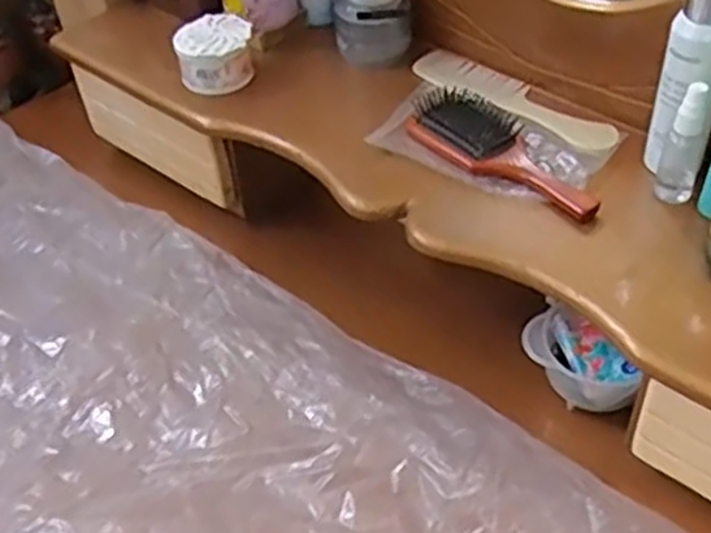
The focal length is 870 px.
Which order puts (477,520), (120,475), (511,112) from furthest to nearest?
(511,112)
(120,475)
(477,520)

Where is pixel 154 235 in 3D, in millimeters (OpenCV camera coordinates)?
(-192, -29, 851)

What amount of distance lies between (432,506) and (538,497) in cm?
7.8

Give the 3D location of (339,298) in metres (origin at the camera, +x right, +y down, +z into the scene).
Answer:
(-0.015, 0.032, 0.860)

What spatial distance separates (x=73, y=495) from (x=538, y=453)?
1.147ft

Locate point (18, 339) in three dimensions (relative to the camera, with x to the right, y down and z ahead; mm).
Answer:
(-286, 63, 765)

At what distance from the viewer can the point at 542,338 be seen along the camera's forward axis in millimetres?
690

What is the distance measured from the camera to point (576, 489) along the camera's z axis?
607mm

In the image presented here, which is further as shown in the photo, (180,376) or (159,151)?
(159,151)

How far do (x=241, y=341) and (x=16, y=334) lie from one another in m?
0.191

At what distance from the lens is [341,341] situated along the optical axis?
0.752 m

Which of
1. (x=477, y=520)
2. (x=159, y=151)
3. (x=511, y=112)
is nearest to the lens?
(x=477, y=520)

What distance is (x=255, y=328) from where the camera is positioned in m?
0.764

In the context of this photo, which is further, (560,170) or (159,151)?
(159,151)

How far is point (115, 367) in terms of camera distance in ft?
2.424

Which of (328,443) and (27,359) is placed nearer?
(328,443)

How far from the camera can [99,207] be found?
2.930ft

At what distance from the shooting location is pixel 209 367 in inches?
29.02

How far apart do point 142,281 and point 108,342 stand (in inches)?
3.14

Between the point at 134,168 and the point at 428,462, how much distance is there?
1.860 feet

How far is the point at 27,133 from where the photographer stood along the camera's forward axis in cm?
106.8

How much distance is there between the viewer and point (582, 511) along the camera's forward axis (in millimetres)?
601

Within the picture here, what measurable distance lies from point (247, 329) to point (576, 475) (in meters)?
0.308
